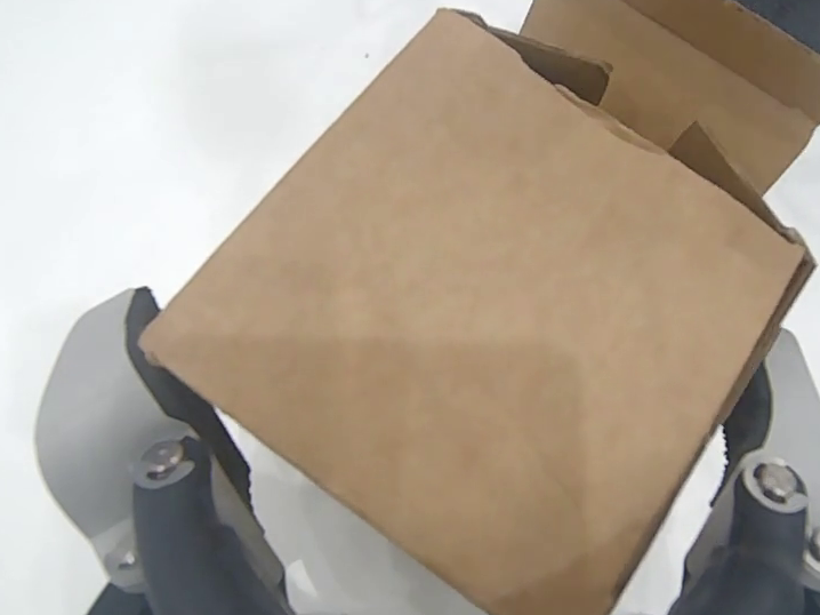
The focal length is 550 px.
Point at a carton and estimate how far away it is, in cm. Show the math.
Location: (483, 332)
Opposite edges: (351, 104), (737, 396)
Size in pixels = sqrt((737 - 351)**2 + (396 - 104)**2) = 484 px
Physical size ~ 8.6 cm
Distance from the camera = focal length * physical size / size in pixels = 550 * 8.6 / 484 = 9.8 cm
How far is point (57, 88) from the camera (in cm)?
18.0
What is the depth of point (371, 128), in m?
0.10
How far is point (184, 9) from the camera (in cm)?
19.7
